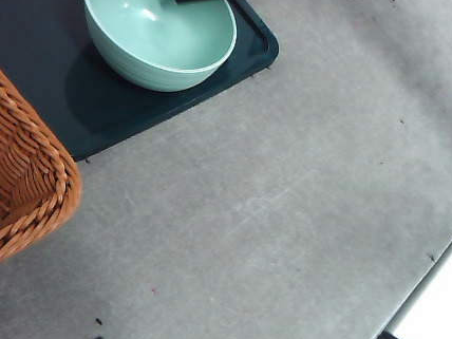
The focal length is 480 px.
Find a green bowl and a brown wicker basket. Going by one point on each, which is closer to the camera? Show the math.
Green bowl: at (165, 44), depth ≈ 42.6 cm
Brown wicker basket: at (2, 176), depth ≈ 31.1 cm
Compare the depths: 31.1 < 42.6
Answer: brown wicker basket
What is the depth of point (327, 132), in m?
0.482
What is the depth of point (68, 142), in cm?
35.8
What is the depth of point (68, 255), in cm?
33.1
